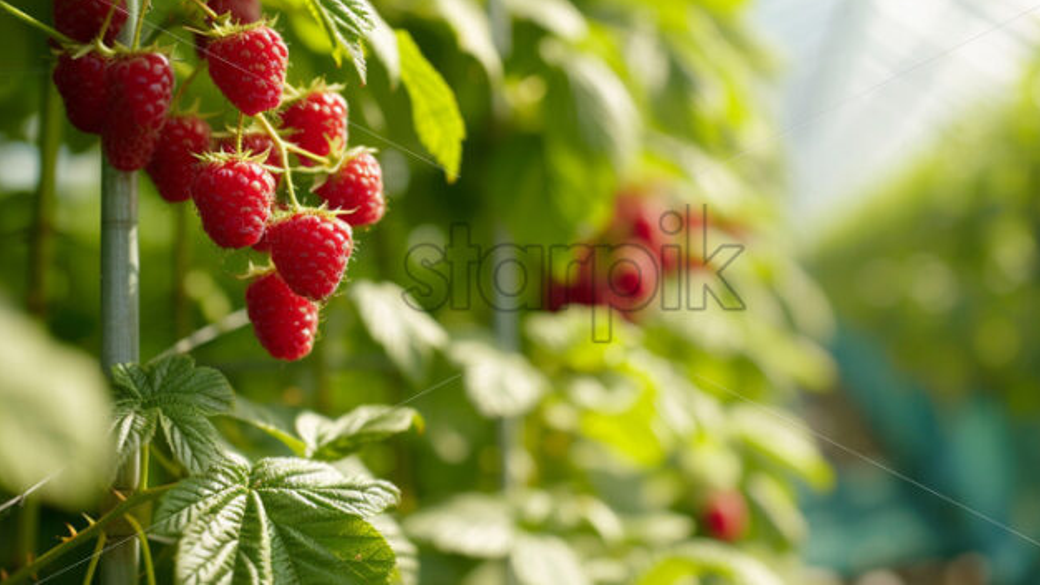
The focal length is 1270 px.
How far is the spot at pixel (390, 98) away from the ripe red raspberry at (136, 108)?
116 millimetres
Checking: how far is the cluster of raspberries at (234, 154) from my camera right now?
259 millimetres
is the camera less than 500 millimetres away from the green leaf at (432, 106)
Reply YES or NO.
YES
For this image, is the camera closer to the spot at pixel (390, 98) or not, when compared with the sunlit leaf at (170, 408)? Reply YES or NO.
NO
